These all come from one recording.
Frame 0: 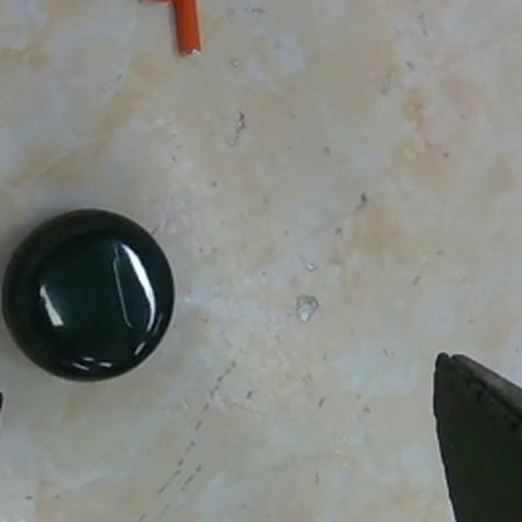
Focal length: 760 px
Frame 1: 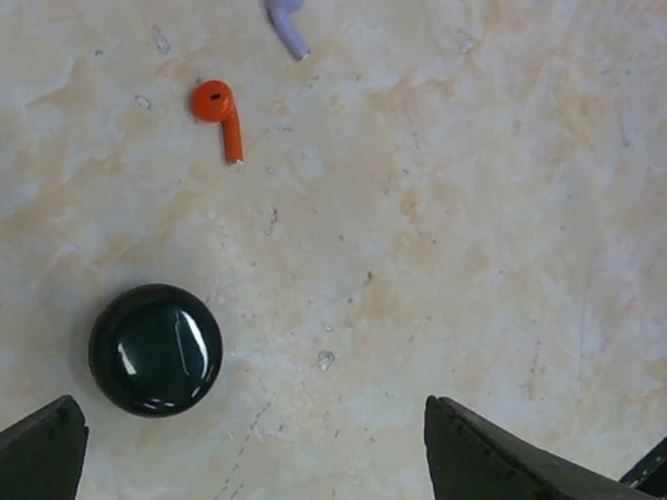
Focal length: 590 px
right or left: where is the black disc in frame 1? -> left
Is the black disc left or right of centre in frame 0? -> left
